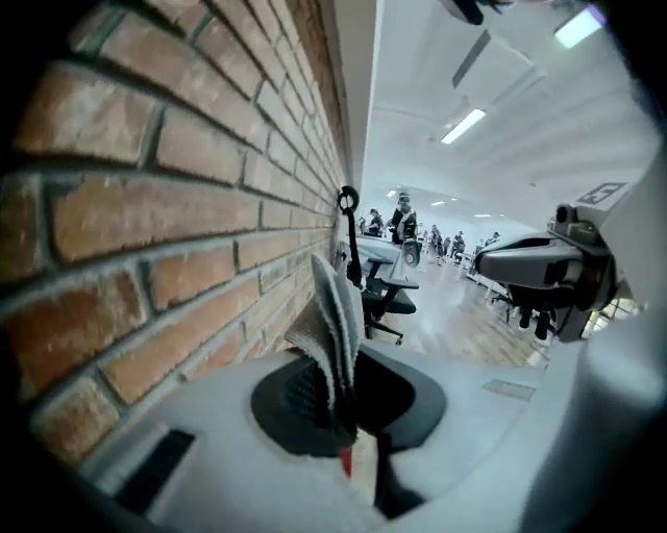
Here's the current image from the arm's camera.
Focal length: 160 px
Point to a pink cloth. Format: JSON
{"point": null}
What's the depth to the spot at pixel 442,145 (m)? Round it. Format: JSON
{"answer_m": 2.6}
Which one's further back, the grey cloth or the spot at pixel 461,172? Format: JSON
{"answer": "spot at pixel 461,172"}
